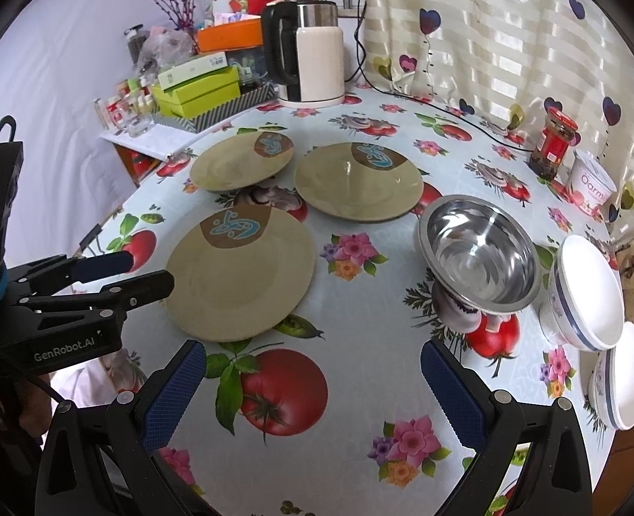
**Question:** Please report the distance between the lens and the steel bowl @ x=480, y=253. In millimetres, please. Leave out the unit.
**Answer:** 229

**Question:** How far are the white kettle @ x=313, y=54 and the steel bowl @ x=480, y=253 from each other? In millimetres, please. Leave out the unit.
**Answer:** 432

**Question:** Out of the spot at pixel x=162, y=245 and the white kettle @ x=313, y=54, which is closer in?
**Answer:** spot at pixel x=162, y=245

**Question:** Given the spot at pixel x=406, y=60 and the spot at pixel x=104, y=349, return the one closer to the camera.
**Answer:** spot at pixel x=104, y=349

